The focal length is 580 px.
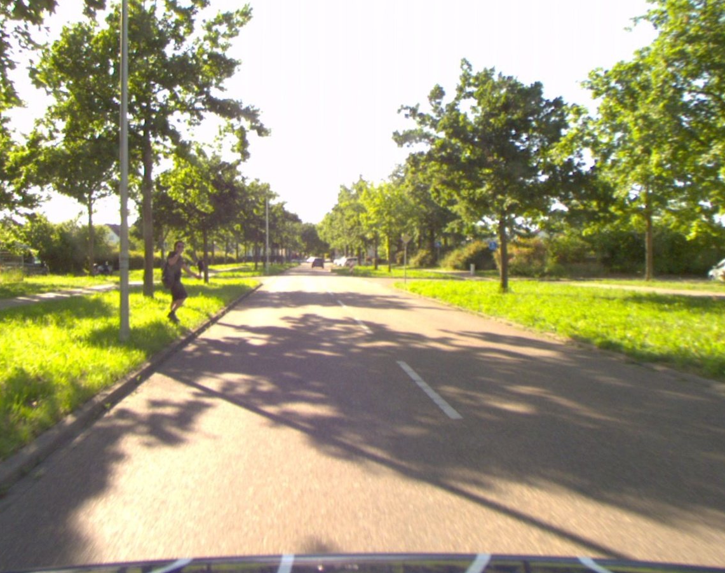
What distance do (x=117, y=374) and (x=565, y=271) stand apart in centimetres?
4191

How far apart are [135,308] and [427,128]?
13959mm

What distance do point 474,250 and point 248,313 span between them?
135 feet

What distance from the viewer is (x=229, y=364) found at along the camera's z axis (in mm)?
9036

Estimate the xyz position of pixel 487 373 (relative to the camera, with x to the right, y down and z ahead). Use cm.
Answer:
(179, 128, 902)

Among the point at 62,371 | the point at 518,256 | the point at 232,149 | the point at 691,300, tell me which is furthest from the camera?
the point at 518,256

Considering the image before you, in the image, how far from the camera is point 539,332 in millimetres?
13716

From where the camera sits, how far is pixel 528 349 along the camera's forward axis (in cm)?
1172

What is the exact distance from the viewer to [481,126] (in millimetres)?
24547

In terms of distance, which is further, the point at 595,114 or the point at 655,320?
the point at 655,320

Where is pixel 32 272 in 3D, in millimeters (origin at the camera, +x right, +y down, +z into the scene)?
(-21851, -898, 35553)

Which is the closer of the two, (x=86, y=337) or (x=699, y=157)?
(x=86, y=337)

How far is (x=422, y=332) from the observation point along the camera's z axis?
13624 millimetres

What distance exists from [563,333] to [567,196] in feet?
37.5

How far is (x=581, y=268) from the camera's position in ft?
159

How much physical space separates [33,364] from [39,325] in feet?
15.0

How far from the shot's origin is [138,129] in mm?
15562

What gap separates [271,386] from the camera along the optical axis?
25.3 ft

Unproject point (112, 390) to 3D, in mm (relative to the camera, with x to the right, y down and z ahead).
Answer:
(-3019, 1245, 6648)

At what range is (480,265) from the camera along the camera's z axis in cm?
5541

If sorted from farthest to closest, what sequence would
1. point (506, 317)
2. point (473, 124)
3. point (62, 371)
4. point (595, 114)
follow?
point (473, 124), point (506, 317), point (595, 114), point (62, 371)

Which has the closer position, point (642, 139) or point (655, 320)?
point (642, 139)

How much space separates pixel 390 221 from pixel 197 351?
39.1 meters
